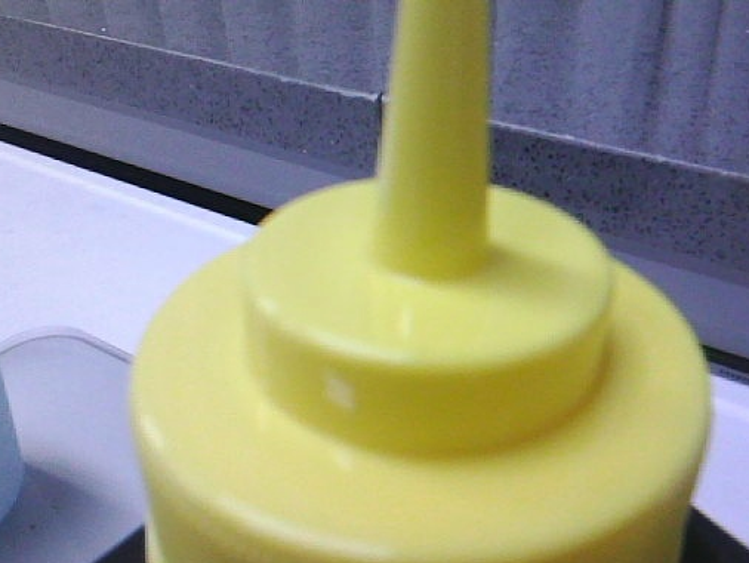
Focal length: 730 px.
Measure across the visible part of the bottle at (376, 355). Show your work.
Real span ~ 5.7 cm
Edges: (138, 355), (700, 355)
Apparent span = 700 - 138 = 562 px
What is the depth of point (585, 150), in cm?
31.0
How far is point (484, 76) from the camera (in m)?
0.06
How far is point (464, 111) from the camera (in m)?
0.06
